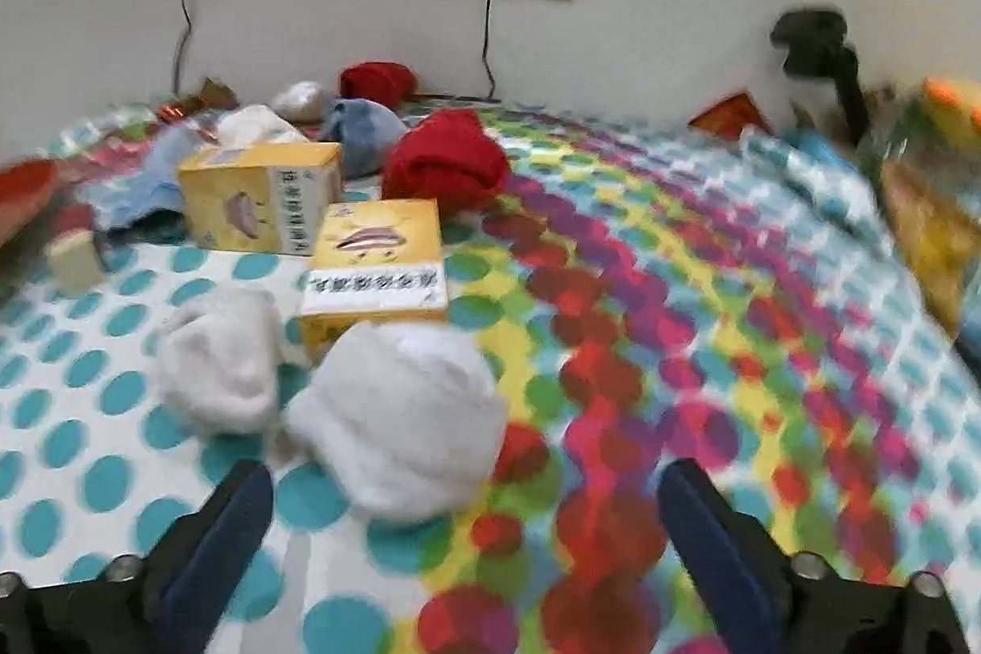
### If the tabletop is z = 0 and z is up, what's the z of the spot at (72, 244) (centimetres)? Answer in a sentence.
Its height is 2.9 centimeters.

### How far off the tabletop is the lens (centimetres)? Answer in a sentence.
The camera is at 13.2 centimeters.

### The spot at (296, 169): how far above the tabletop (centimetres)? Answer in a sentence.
It's 4.7 centimeters up.

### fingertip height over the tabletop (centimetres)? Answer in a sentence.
The drop is 2.0 centimeters.

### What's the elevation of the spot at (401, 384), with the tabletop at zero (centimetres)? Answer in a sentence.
Its height is 4.4 centimeters.

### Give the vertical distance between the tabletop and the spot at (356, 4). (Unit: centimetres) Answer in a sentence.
Its height is 10.5 centimeters.

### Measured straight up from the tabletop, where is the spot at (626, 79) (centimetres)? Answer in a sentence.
It's 4.0 centimeters up.

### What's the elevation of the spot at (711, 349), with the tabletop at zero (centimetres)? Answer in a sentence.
It's 0.0 centimeters up.

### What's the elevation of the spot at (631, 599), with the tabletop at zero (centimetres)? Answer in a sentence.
It's 0.0 centimeters up.

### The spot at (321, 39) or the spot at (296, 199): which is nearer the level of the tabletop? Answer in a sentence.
The spot at (296, 199) is lower.

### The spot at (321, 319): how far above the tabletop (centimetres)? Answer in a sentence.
It's 2.7 centimeters up.

